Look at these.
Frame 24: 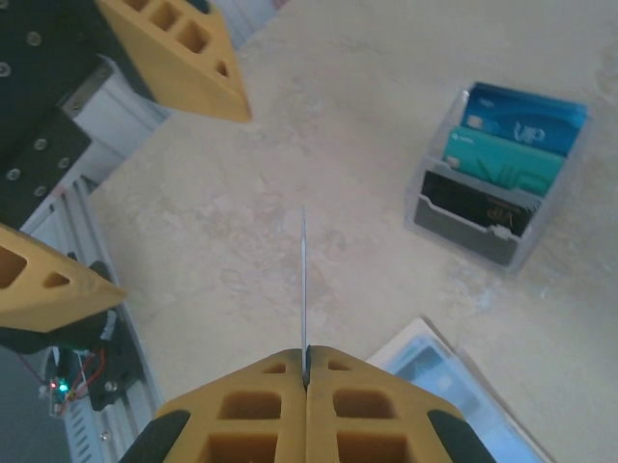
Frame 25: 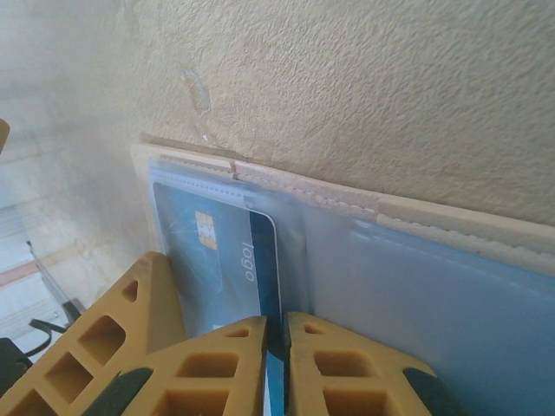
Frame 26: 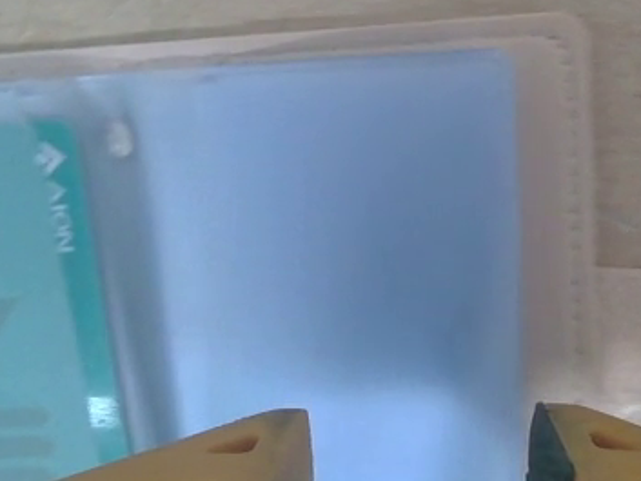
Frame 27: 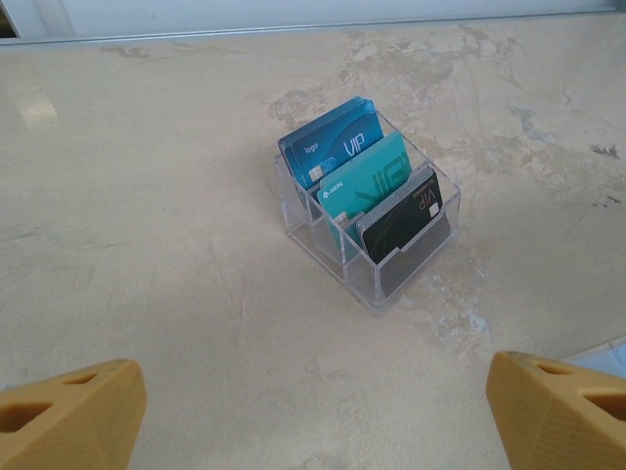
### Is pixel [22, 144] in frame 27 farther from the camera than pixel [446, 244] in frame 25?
yes

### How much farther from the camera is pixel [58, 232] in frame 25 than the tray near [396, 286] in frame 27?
0.065 meters

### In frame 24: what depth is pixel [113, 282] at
0.516 meters

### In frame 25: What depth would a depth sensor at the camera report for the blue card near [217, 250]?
0.103 meters

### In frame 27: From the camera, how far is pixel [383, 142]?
0.285 meters

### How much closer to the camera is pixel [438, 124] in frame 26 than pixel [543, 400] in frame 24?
0.153 meters

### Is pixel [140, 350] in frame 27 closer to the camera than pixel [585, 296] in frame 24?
yes

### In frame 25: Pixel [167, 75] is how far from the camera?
0.103 meters

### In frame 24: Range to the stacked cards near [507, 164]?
0.295 meters

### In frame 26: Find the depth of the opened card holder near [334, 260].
0.123 meters

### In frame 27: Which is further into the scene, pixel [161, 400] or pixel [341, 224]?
pixel [341, 224]

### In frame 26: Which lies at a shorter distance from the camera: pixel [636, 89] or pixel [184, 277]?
pixel [636, 89]

